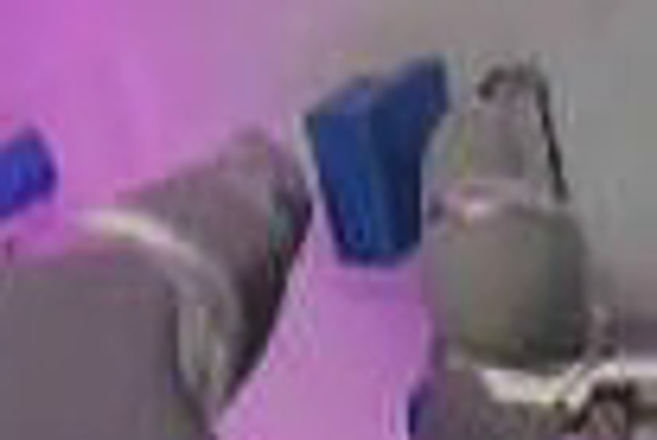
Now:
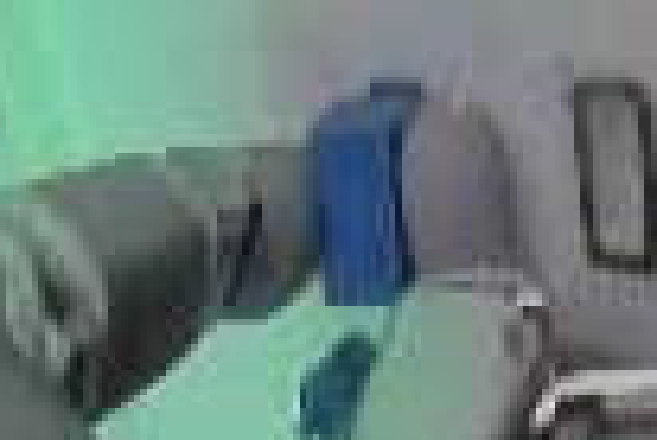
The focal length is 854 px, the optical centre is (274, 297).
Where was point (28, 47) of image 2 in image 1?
[109, 82]
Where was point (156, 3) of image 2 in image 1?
[251, 24]
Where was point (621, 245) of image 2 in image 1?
out of view
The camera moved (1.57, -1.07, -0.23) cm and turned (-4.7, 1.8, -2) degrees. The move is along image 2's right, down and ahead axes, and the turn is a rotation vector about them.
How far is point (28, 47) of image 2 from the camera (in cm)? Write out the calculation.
In image 1: (109, 82)
Lens distortion: too large to triangulate
Depth by eye ~ 20.8 cm
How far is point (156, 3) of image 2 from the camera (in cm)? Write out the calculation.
In image 1: (251, 24)
Lens distortion: too large to triangulate
Depth by eye ~ 16.8 cm
